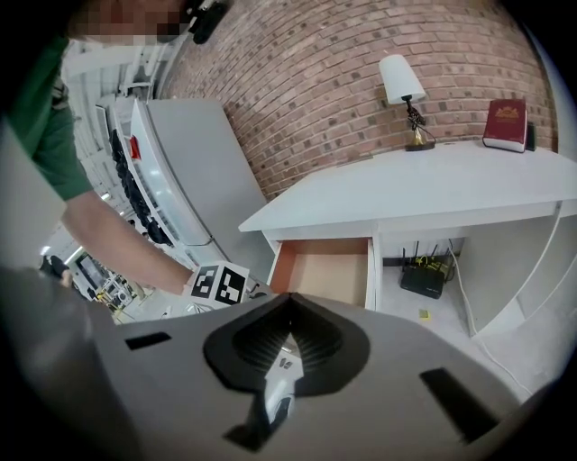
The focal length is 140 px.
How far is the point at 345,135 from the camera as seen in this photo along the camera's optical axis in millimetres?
594

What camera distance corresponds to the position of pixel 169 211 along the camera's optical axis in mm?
664

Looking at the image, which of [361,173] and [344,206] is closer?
[344,206]

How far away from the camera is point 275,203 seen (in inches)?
18.25

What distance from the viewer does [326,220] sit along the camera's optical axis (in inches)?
8.79

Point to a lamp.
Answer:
(402, 86)

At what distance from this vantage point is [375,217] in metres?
0.17

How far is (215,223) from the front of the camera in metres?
0.67

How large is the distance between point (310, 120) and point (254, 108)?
1.279 feet

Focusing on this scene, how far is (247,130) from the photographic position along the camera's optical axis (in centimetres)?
81.2

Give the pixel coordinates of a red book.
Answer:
(506, 121)

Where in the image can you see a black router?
(422, 275)

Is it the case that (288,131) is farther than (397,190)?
Yes

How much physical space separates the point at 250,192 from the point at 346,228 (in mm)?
757

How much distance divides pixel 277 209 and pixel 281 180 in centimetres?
59.7

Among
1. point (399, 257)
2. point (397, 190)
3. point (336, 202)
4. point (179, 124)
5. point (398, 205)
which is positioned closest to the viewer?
point (398, 205)

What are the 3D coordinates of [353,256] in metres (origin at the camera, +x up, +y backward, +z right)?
(-0.094, -0.392, 0.195)

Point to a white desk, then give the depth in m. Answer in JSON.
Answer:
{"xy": [407, 193], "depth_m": 0.186}

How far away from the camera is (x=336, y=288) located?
0.37m

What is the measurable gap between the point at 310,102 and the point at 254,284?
84.4 centimetres

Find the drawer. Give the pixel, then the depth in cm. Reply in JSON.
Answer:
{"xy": [325, 269], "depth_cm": 42.8}

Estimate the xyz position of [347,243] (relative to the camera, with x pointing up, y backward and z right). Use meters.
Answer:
(-0.053, -0.380, 0.167)
